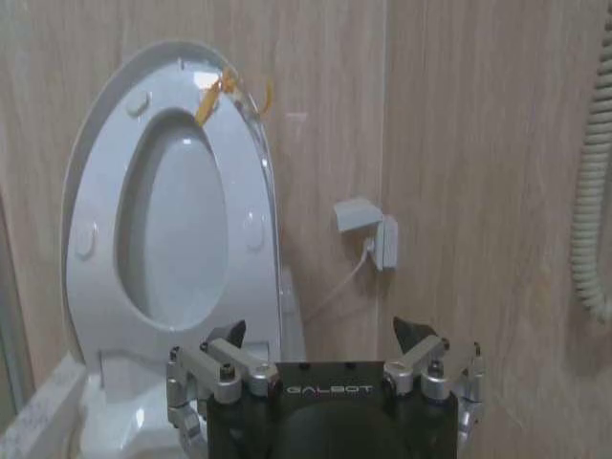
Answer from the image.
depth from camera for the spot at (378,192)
895 mm

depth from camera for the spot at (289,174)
874 mm

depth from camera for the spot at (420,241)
641 mm

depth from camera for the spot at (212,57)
569 mm

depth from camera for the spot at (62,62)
799 mm

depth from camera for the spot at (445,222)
539 mm

